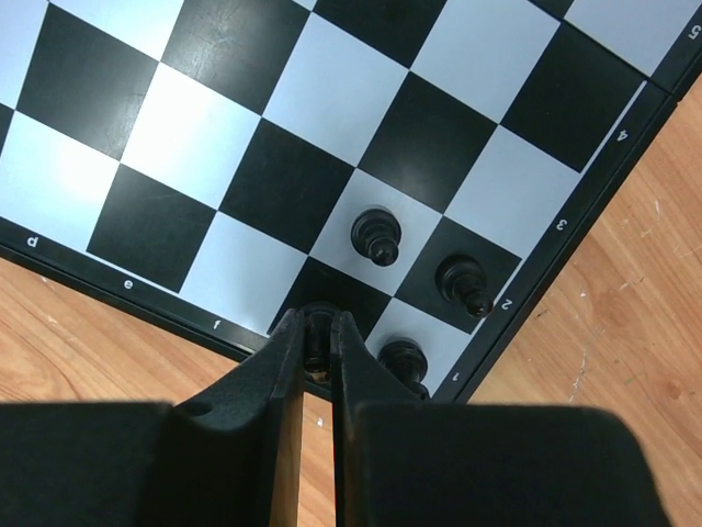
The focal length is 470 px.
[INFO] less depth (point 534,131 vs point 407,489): point 407,489
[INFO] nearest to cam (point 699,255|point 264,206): point 264,206
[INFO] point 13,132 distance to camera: 0.134 m
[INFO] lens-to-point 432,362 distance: 0.167 m
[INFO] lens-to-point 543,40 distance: 0.135 m
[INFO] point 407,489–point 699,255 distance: 0.195 m
